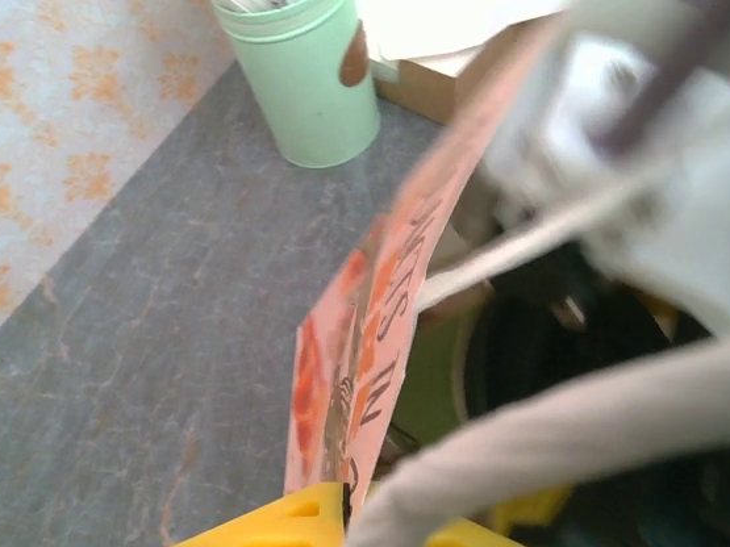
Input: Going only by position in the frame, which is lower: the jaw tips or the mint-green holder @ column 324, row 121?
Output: The jaw tips are lower in the frame.
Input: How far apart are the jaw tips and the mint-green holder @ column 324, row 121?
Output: About 40.2 centimetres straight-line.
